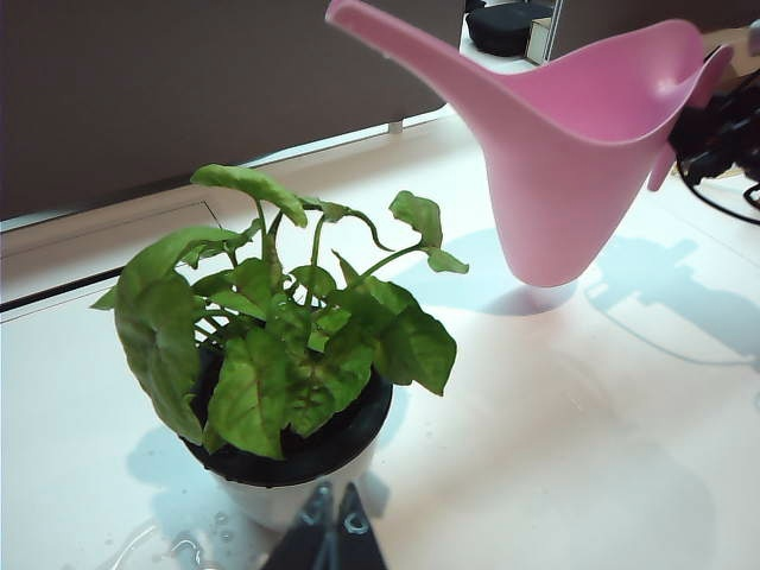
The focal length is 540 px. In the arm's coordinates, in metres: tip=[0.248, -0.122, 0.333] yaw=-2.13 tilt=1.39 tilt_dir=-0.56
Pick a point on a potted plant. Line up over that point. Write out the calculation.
Potted plant: at (297, 344)
Where the gripper would land: below the picture
Offset right in the picture ≈ -0.036 m
Offset up in the picture ≈ 0.130 m
Picture right, in the arm's axes = (cos(yaw), sin(yaw)) = (cos(-2.13), sin(-2.13)) = (-0.531, -0.848)
Picture up, in the arm's axes = (-sin(yaw), cos(yaw)) = (0.848, -0.531)
Move = offset right × picture right + offset up × picture up = -0.036 × (-0.531, -0.848) + 0.130 × (0.848, -0.531) = (0.129, -0.039) m
Goal = tip + move = (0.248, -0.122) + (0.129, -0.039) = (0.377, -0.161) m
Distance to move = √(0.129² + (-0.039)²) = 0.135 m
Already lined up (within 0.02 m)? 0.135 ≥ 0.02, so no
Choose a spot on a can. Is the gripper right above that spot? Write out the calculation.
Can: at (582, 154)
Where the gripper would land: below the picture
Offset right in the picture ≈ 0.135 m
Offset up in the picture ≈ 0.289 m
Picture right, in the arm's axes = (cos(yaw), sin(yaw)) = (cos(-2.13), sin(-2.13)) = (-0.531, -0.848)
Picture up, in the arm's axes = (-sin(yaw), cos(yaw)) = (0.848, -0.531)
Move = offset right × picture right + offset up × picture up = 0.135 × (-0.531, -0.848) + 0.289 × (0.848, -0.531) = (0.173, -0.268) m
Goal = tip + move = (0.248, -0.122) + (0.173, -0.268) = (0.421, -0.390) m
Distance to move = √(0.173² + (-0.268)²) = 0.319 m
Lined up (within 0.02 m)? 0.319 ≥ 0.02, so no
